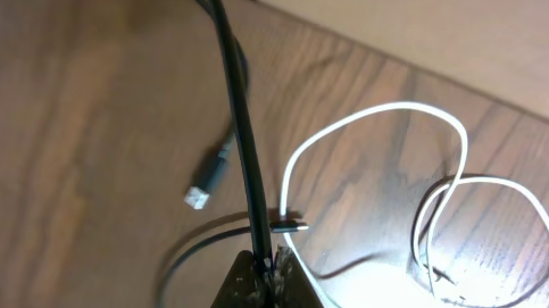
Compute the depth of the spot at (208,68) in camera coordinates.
25.9cm

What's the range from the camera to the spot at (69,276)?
26.9cm

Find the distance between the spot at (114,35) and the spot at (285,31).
12.2cm

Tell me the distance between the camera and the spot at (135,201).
26.6cm

